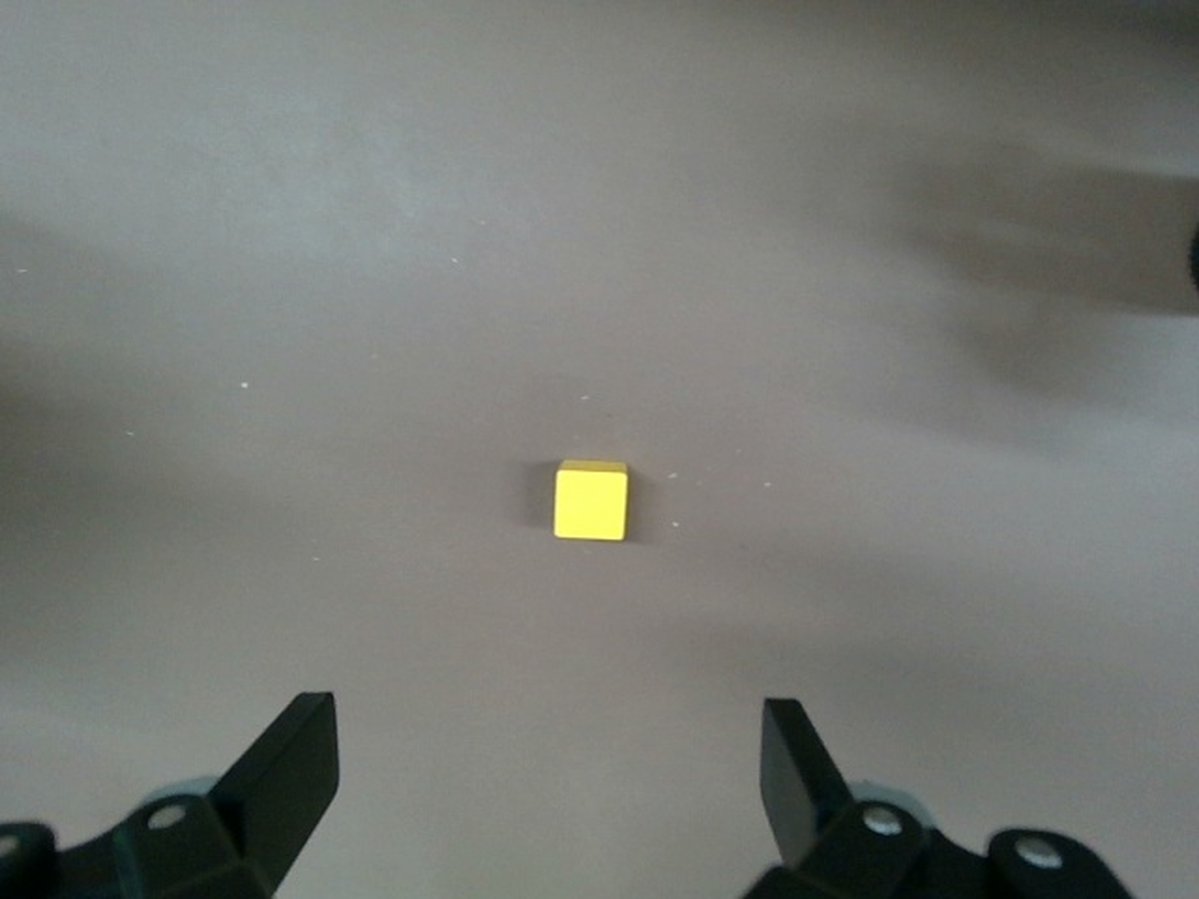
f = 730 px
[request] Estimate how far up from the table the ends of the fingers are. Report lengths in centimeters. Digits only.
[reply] 39.8
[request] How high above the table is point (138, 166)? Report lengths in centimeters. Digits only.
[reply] 0.0
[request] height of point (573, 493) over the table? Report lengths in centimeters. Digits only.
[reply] 4.7
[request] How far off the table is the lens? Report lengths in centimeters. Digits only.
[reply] 55.0
